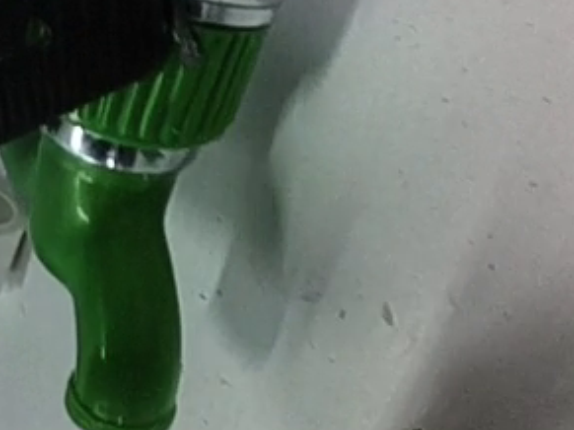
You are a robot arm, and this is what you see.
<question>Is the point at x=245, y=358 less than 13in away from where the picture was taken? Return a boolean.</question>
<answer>True</answer>
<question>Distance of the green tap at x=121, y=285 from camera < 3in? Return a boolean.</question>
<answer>False</answer>
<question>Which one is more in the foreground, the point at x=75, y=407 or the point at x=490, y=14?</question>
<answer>The point at x=490, y=14</answer>
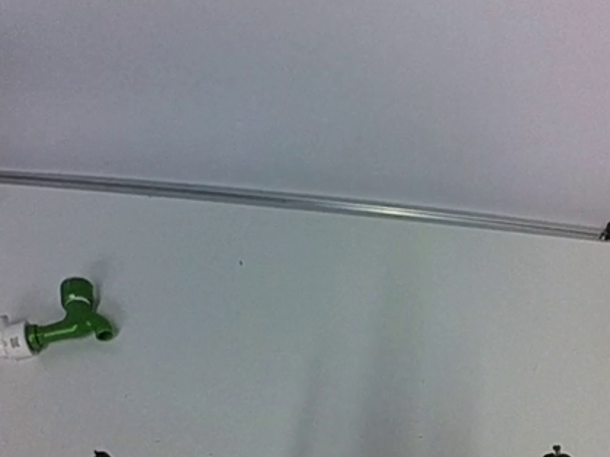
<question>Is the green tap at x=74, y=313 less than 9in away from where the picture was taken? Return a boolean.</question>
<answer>False</answer>
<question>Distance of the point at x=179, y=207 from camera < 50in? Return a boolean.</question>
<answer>True</answer>
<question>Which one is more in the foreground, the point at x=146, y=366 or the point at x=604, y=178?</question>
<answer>The point at x=146, y=366</answer>
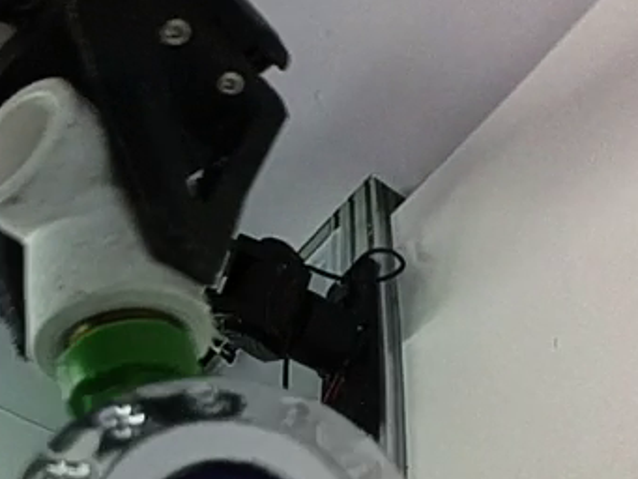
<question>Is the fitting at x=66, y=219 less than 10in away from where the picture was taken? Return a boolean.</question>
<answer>True</answer>
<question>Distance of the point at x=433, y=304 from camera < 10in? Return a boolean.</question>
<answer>False</answer>
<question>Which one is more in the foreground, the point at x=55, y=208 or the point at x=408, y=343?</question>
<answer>The point at x=55, y=208</answer>
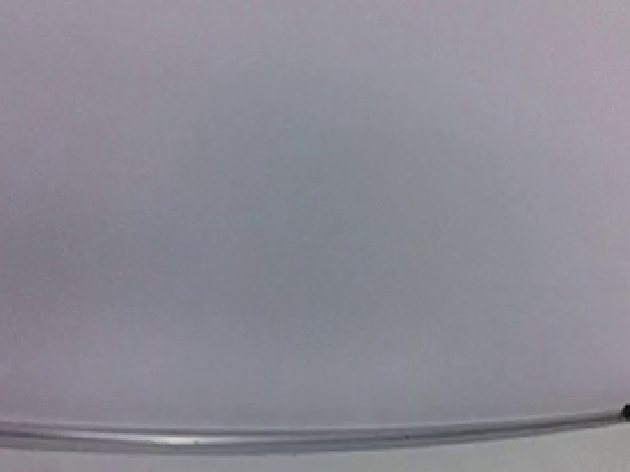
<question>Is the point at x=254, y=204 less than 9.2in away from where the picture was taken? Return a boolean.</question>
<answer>False</answer>
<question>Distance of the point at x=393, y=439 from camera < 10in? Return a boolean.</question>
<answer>False</answer>
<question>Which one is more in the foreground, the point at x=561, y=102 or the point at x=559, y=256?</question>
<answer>The point at x=561, y=102</answer>
